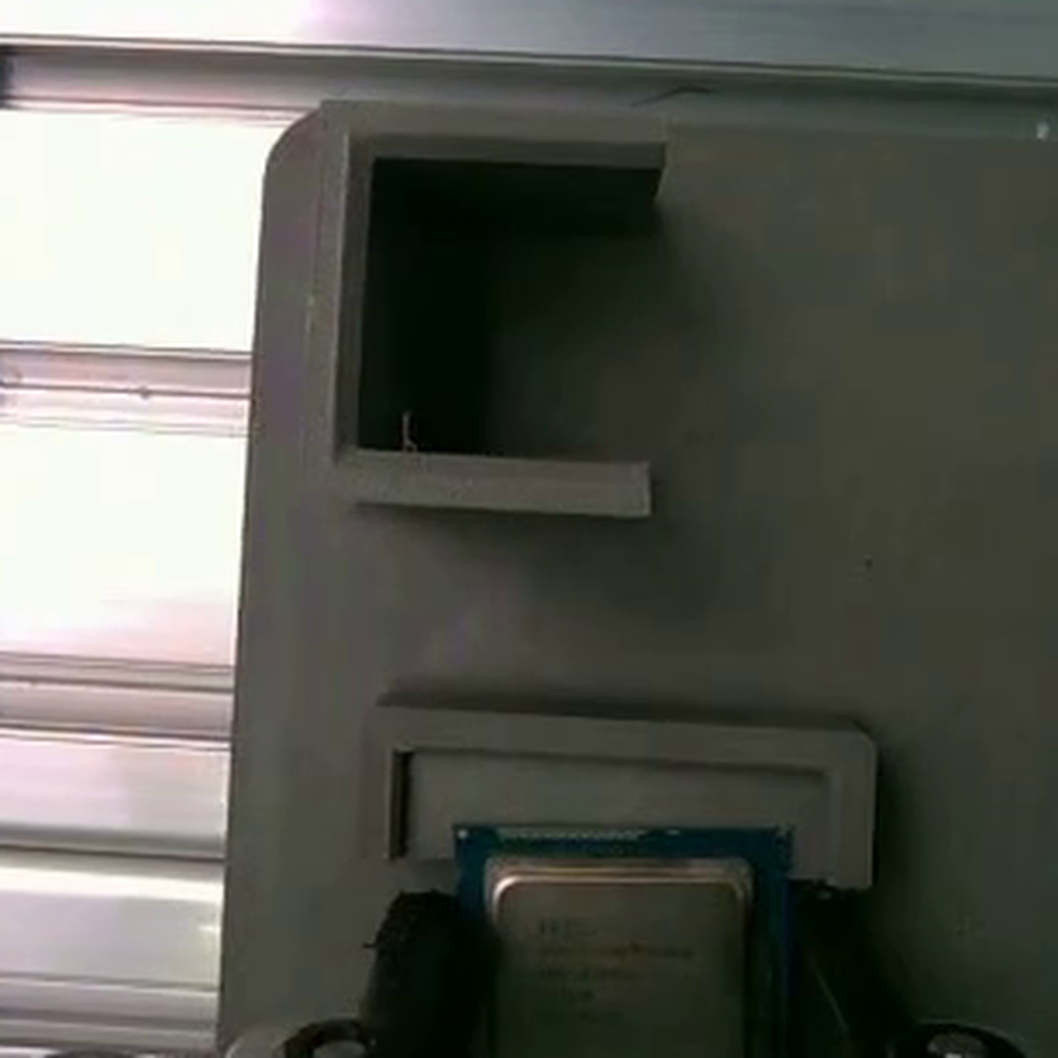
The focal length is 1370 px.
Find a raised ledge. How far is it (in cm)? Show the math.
Location: (628, 780)
Edge pixels: (388, 786), (874, 807)
Size in the image = √((874 - 388)² + (807 - 786)²) = 486 px
Actual size ≈ 5.6 cm
Distance from the camera = focal length · actual size / size in the image = 1370 · 5.6 / 486 = 15.8 cm
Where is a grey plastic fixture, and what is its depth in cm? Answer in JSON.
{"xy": [990, 425], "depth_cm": 16.6}
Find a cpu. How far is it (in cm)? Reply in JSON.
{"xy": [622, 983], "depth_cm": 15.0}
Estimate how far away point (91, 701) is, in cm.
17.7
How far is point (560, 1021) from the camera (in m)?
0.15
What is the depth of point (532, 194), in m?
0.15
